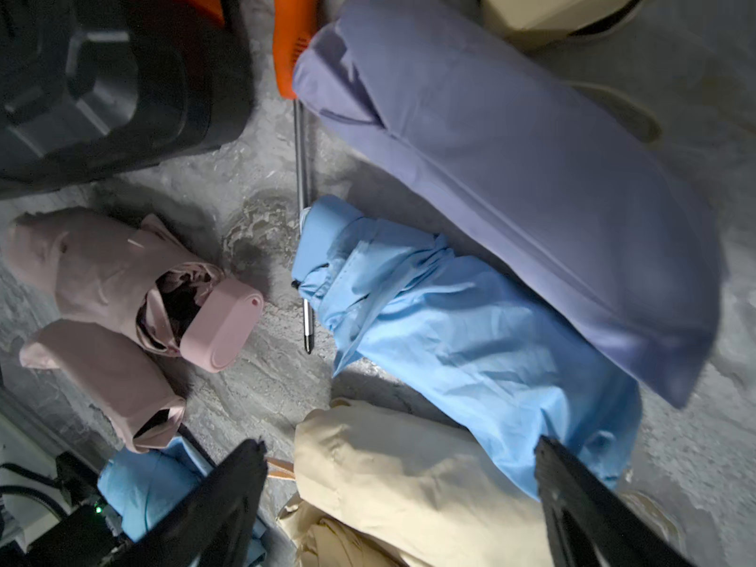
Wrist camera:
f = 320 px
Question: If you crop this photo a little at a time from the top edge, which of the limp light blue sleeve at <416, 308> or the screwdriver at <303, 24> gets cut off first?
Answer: the screwdriver

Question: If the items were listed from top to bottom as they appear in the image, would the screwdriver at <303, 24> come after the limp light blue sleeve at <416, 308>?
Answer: no

